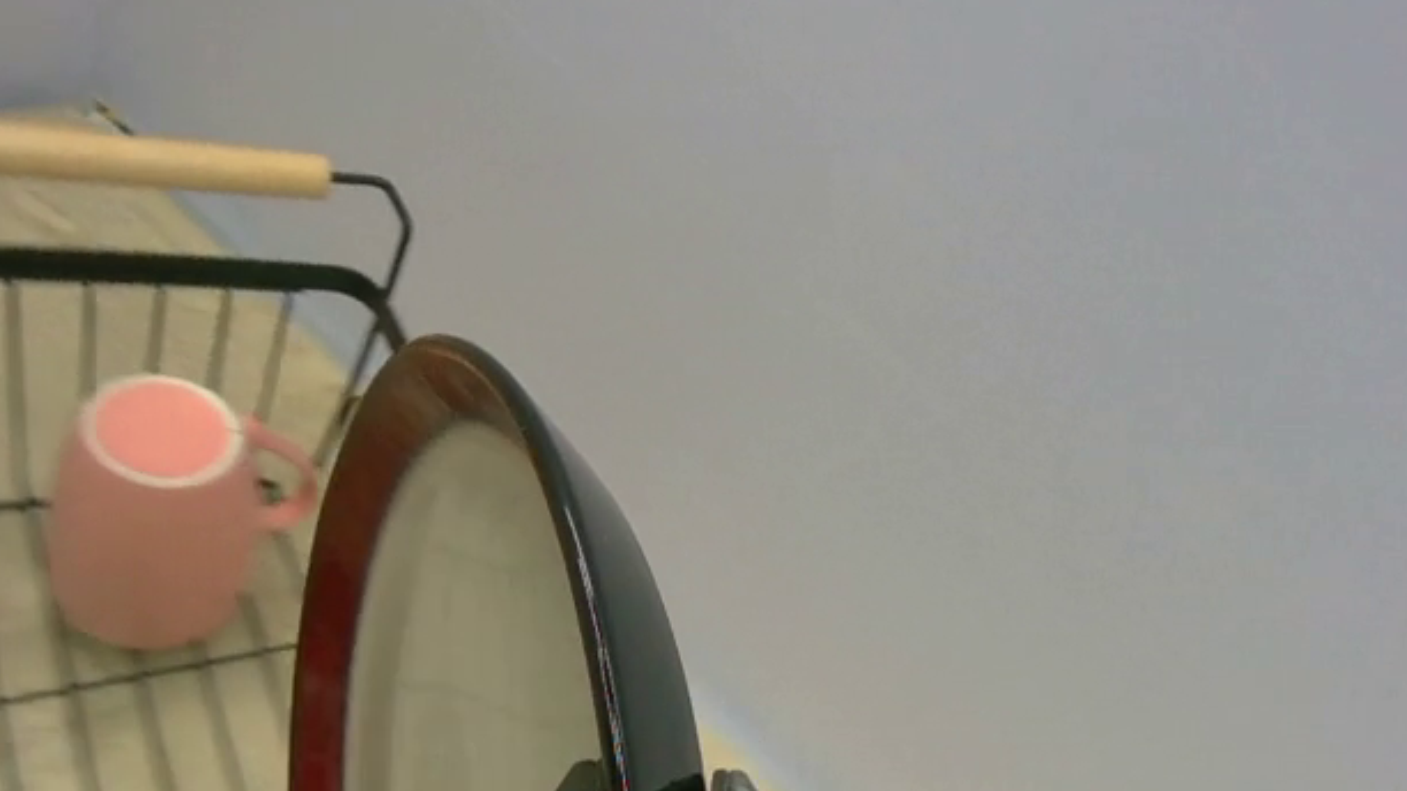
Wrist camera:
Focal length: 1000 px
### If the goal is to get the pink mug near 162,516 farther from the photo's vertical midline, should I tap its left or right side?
right

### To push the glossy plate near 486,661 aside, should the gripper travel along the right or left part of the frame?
left

